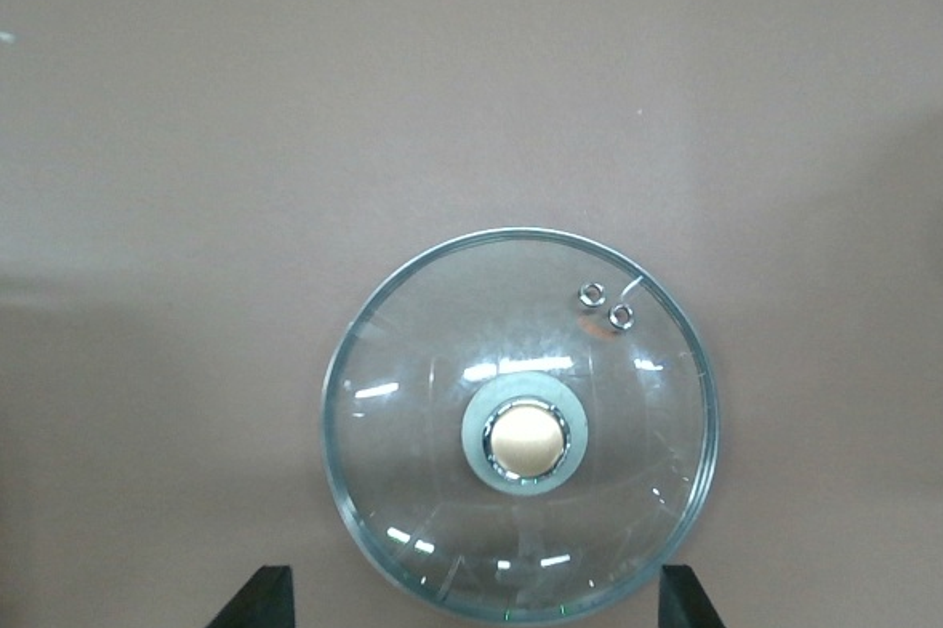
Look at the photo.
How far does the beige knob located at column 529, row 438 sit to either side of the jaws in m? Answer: 0.016 right
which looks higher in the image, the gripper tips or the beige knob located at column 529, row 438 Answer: the beige knob located at column 529, row 438
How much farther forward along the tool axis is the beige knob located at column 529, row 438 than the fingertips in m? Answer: 0.168
